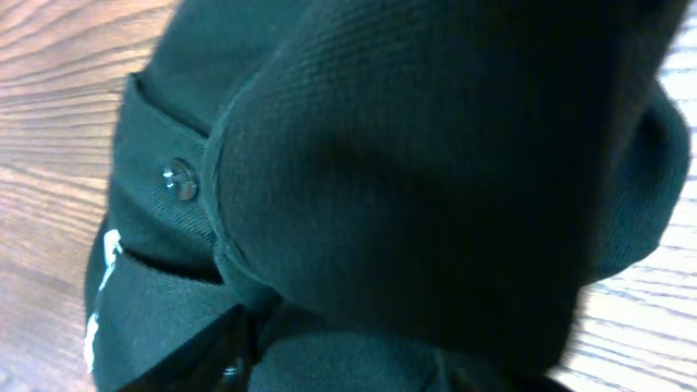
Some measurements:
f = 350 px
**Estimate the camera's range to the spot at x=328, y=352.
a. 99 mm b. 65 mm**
a

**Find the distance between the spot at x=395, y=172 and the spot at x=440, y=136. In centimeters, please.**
1.3 cm

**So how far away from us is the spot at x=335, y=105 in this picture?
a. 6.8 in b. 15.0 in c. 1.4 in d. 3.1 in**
d

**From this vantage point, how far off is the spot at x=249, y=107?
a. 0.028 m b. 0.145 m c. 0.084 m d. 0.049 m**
c

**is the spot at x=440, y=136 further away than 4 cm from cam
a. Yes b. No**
a

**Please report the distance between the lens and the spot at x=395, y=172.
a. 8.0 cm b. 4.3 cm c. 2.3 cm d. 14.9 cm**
a

